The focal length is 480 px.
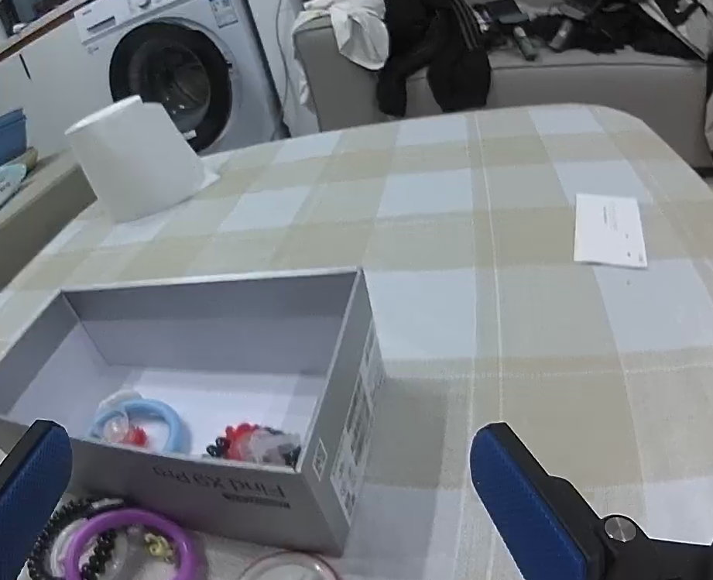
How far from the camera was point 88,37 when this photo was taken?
125.6 cm

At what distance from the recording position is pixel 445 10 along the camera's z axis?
1.159 m

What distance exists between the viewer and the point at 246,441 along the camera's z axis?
0.196 metres

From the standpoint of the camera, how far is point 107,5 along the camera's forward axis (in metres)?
1.194

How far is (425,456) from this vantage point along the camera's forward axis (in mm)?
193

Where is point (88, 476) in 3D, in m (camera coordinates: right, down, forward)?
(-0.112, 0.082, 0.170)

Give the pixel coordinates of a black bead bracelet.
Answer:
(43, 549)

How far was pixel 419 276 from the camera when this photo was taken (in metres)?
0.294

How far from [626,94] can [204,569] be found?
49.53 inches

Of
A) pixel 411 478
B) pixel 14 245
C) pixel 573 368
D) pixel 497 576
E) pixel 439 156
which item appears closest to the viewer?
pixel 497 576

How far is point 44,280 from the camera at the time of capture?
1.330 ft

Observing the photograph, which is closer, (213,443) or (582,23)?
(213,443)

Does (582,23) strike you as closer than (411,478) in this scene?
No

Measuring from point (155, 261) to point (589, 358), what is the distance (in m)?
0.339

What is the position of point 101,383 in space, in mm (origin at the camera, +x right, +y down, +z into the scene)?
(-157, 60, 263)

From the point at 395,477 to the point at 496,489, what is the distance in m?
0.097

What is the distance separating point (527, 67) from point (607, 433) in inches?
41.78

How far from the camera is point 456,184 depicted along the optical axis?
384 mm
